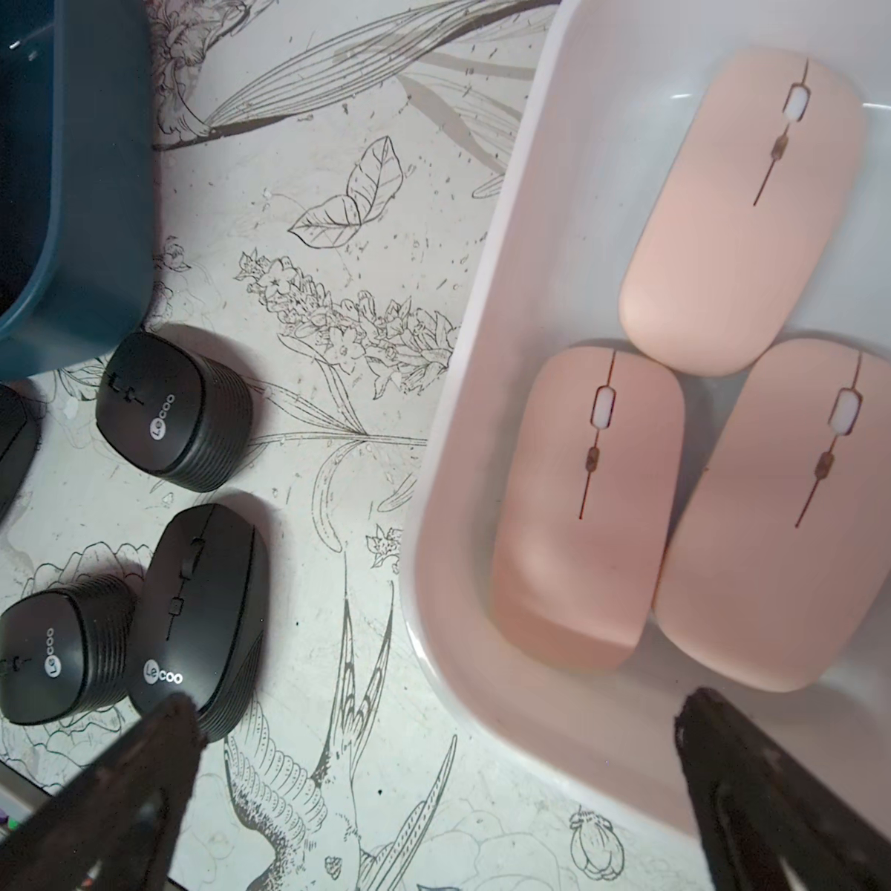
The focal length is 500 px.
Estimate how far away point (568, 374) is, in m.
0.19
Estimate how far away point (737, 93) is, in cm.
17.6
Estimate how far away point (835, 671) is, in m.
0.17
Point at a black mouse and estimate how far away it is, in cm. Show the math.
Pixel: (200, 617)
Opposite edges: (137, 605), (263, 633)
Size in the image = sqrt((263 - 137)**2 + (633 - 605)**2) = 129 px
Real size ~ 5.7 cm
Depth = focal length * real size / size in the image = 500 * 5.7 / 129 = 22.1 cm
